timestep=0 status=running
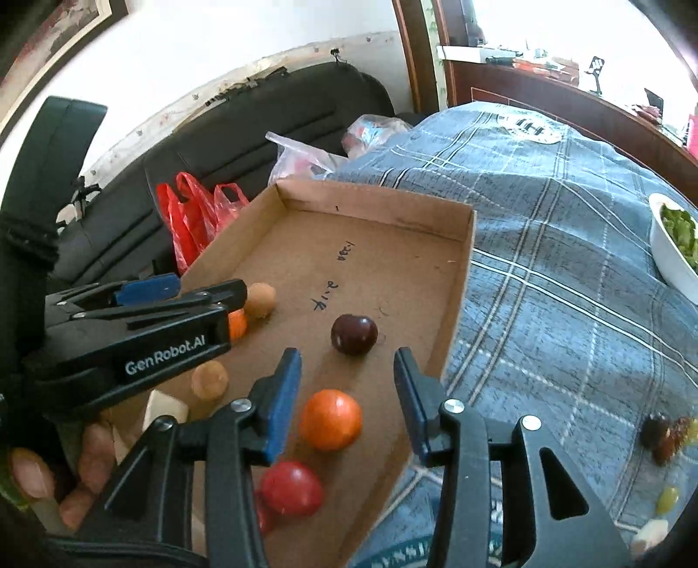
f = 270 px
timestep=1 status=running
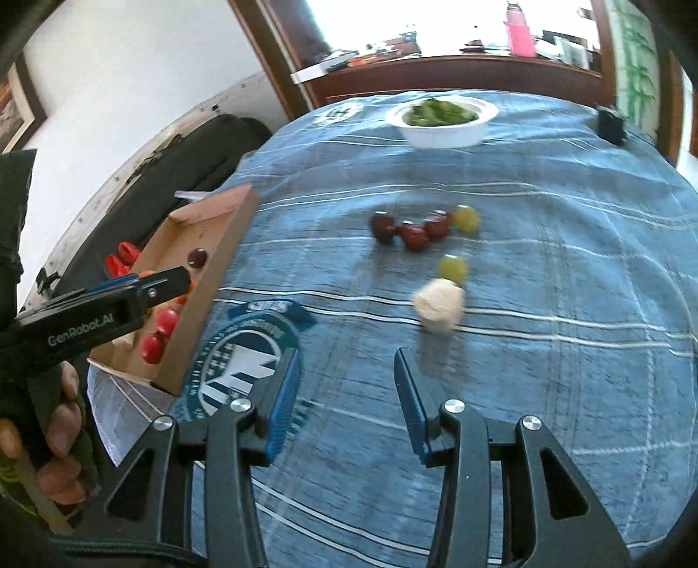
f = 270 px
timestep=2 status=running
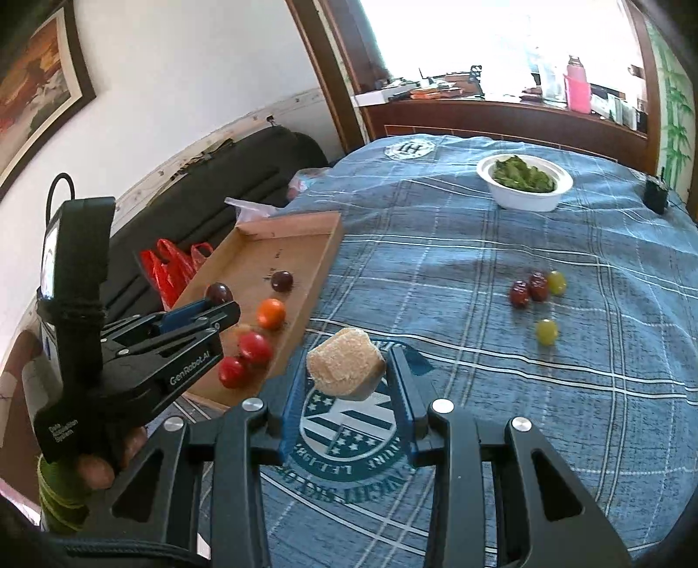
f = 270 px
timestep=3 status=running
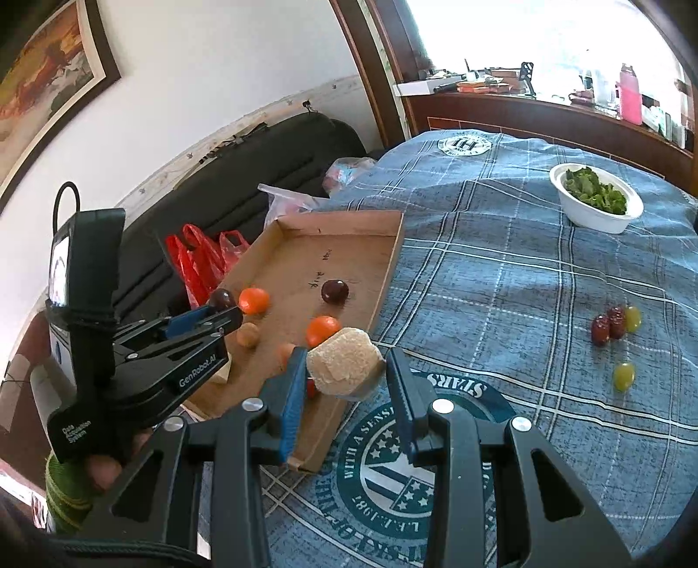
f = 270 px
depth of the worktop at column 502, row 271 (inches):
10
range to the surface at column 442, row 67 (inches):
33
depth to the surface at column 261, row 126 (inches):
43
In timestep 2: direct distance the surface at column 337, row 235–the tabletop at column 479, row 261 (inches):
7
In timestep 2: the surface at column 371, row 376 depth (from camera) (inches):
4
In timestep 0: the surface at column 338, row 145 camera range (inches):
38
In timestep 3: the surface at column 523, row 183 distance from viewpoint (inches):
13
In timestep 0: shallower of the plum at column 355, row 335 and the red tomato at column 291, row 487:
red tomato
